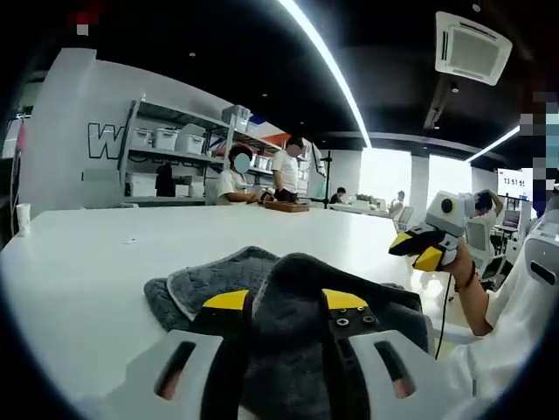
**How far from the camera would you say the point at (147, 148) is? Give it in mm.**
1556 mm

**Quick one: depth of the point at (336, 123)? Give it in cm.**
442.8 cm

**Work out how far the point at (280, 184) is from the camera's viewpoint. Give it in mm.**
2287 mm

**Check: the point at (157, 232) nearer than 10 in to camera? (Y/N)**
N

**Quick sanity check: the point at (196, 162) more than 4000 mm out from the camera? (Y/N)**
N

